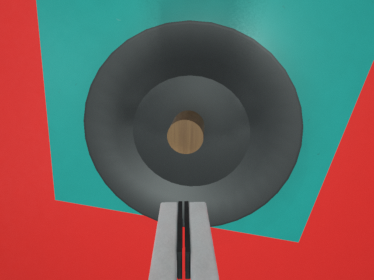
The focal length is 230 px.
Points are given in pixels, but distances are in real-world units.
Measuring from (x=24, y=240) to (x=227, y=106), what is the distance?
1.318ft

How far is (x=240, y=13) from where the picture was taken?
23.9 cm

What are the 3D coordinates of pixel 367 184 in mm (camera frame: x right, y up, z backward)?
(231, -57, -295)

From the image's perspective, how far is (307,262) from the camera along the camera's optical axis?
1.148 ft

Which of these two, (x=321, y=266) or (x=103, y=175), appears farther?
(x=321, y=266)

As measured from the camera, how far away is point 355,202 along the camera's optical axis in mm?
306

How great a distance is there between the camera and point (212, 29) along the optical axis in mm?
227

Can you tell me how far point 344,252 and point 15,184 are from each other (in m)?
0.497

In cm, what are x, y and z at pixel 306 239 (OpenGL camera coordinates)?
(17.2, -14.4, -33.5)

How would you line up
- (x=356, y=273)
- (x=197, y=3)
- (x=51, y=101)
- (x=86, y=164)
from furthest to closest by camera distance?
(x=356, y=273)
(x=86, y=164)
(x=51, y=101)
(x=197, y=3)

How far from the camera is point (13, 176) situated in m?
0.344

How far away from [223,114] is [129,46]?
0.128 m

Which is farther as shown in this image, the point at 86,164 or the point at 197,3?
the point at 86,164

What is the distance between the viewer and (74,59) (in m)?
0.273

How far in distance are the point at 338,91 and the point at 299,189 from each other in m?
0.129

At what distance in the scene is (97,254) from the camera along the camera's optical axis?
0.386 m

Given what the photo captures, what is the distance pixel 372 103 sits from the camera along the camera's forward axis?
0.852 feet
